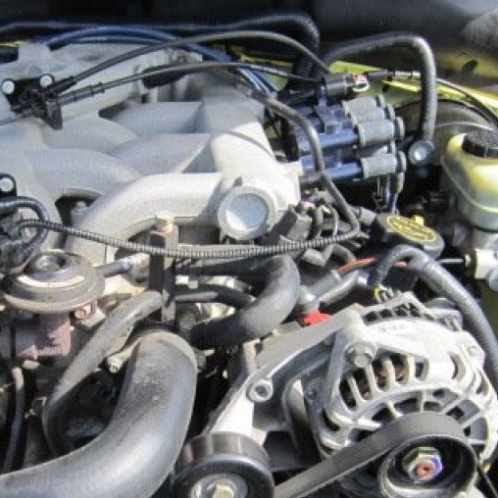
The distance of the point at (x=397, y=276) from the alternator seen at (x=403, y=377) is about 17.8 centimetres.
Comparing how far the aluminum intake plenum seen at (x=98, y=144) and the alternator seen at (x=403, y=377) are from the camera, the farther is the aluminum intake plenum.
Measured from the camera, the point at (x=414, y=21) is 146.9 centimetres away.
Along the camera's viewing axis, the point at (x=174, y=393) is 99.5 centimetres out.
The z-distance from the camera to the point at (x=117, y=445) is 95.1 centimetres.
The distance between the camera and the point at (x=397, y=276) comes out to 115.7 centimetres.
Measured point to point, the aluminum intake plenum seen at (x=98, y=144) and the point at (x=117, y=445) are 46.1 centimetres apart.
